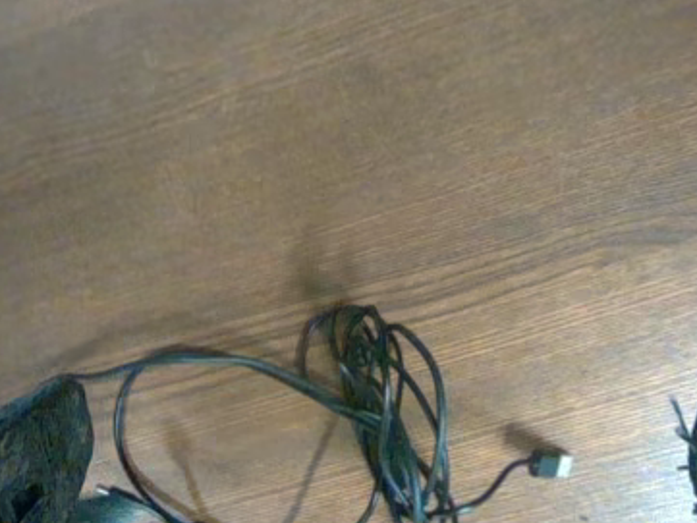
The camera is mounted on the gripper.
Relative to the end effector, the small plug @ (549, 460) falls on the right.
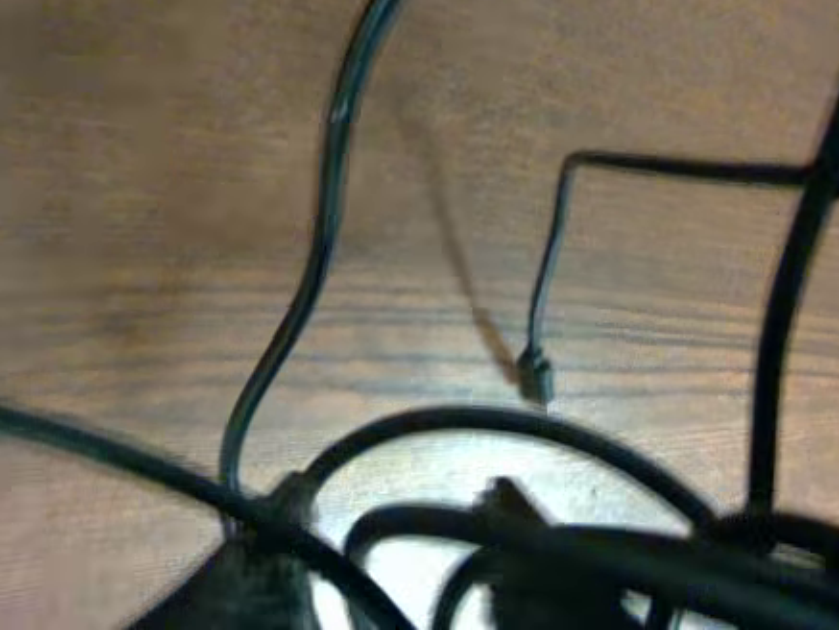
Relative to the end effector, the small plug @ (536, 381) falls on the right.
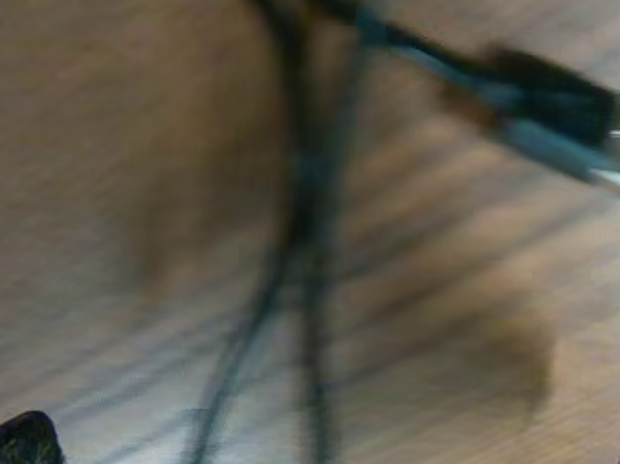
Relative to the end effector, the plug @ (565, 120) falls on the right.
